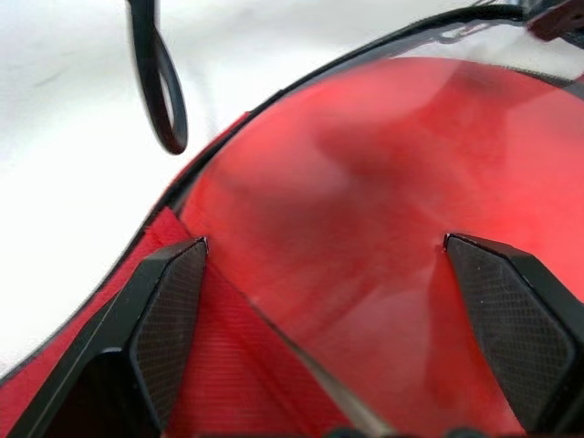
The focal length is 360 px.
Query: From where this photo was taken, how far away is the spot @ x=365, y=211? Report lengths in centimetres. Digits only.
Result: 10.8
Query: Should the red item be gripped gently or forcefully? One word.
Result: Gently
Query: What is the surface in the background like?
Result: It is a plain, white surface.
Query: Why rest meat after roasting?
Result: So it keeps its juices
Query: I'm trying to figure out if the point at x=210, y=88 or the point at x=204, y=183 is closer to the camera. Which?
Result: point at x=204, y=183
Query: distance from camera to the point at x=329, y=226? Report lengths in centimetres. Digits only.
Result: 10.6
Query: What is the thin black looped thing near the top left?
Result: It looks like a loop of cord or strap hanging down, but it's hard to be sure.
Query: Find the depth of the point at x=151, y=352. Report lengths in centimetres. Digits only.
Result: 6.6
